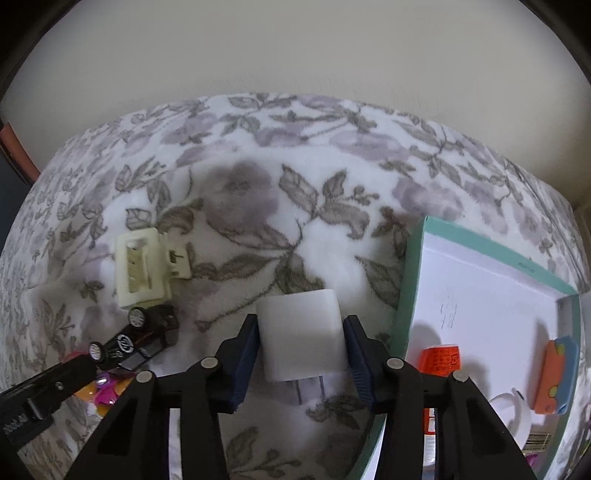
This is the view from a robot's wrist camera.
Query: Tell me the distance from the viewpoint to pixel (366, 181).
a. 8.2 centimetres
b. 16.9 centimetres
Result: b.
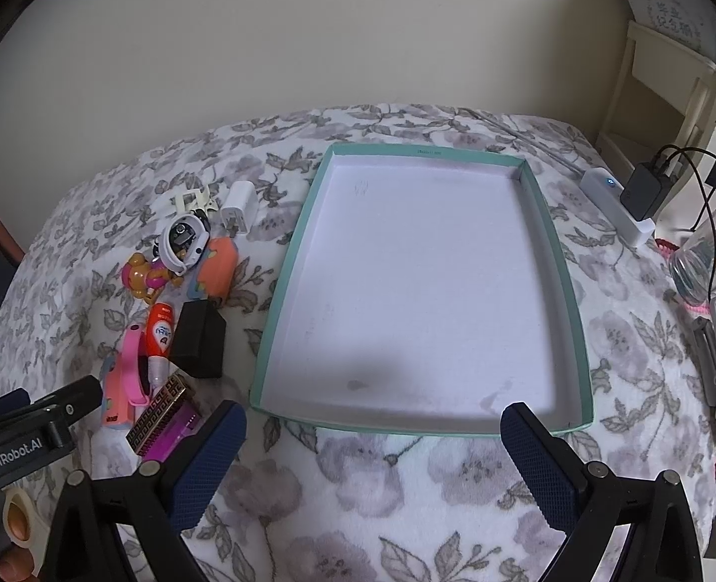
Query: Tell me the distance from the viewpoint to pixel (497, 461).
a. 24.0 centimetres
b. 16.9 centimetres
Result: b.
